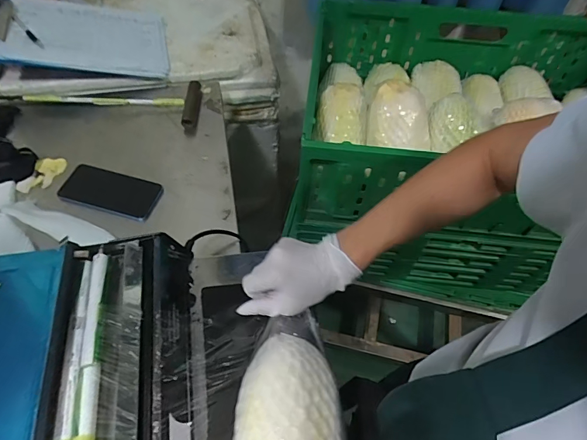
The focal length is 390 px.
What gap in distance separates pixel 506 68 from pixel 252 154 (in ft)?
2.01

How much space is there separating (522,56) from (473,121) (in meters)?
0.29

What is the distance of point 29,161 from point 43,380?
0.50 meters

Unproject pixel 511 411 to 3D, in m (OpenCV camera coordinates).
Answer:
(0.109, 0.096, 0.195)

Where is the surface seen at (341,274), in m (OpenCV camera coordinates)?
(0.052, 0.059, 0.426)

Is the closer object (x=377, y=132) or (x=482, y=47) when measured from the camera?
(x=377, y=132)

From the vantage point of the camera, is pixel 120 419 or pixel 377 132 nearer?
pixel 120 419

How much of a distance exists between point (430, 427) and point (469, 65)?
2.438 feet

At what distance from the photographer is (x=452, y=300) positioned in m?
0.80

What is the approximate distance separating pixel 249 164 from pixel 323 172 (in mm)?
543

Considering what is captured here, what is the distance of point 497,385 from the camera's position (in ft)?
0.67

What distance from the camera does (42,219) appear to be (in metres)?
0.60

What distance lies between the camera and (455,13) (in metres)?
0.73

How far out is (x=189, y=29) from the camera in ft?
2.96

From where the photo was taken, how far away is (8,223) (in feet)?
1.93

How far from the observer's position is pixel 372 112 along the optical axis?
0.60m

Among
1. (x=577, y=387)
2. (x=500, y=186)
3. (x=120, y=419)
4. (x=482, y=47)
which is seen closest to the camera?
(x=577, y=387)

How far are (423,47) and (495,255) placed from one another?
0.42 meters

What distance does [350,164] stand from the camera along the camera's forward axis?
1.741 ft

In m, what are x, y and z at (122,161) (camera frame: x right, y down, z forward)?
(-0.300, -0.102, 0.683)

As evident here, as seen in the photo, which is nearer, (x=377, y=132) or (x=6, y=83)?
(x=377, y=132)

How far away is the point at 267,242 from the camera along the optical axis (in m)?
1.30

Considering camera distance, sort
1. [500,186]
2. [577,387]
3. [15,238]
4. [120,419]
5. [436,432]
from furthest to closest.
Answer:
1. [15,238]
2. [500,186]
3. [120,419]
4. [436,432]
5. [577,387]
